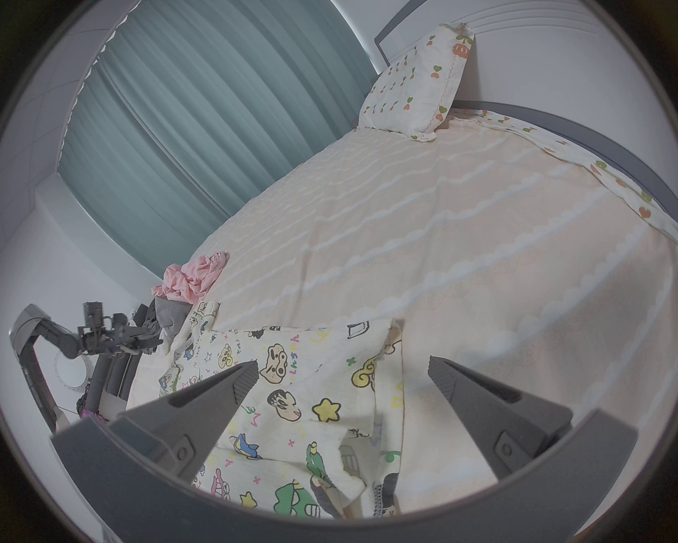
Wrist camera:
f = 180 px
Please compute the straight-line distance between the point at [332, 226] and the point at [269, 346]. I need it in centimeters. The distance is about 22.6 centimeters.
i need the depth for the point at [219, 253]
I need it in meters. I'd say 0.586 meters.
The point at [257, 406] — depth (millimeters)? I'd say 172 millimeters.
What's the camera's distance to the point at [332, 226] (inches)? The camera is 13.0 inches from the point at [332, 226].
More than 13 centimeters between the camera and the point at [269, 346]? Yes
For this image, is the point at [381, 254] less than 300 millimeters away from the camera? Yes
